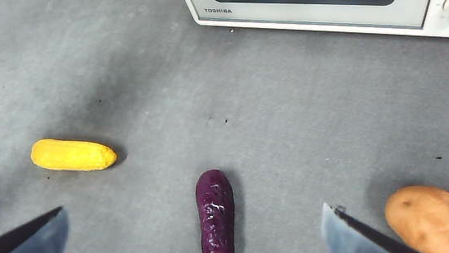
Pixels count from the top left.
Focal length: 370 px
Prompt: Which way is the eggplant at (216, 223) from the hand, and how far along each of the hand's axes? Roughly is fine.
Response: Looks like 18 mm to the right, 159 mm down and 236 mm forward.

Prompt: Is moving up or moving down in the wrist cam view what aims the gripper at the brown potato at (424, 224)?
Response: It has to go down to point at the brown potato at (424, 224).

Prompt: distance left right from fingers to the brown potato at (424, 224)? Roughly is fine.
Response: 201 mm to the right, roughly.

